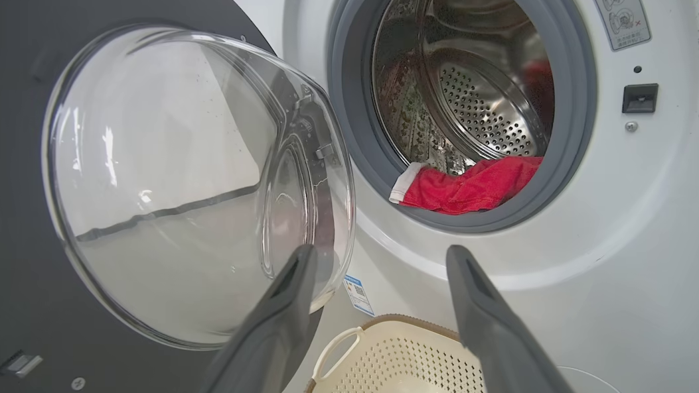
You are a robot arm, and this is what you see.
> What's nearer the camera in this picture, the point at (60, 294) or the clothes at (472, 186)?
the point at (60, 294)
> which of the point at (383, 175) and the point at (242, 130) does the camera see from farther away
the point at (383, 175)
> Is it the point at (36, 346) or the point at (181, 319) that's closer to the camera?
the point at (36, 346)
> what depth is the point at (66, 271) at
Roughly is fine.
about 172 mm
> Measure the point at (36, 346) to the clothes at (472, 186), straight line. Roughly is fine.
about 404 mm
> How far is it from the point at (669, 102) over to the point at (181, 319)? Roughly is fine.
about 371 mm
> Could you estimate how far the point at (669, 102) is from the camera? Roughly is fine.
about 206 mm
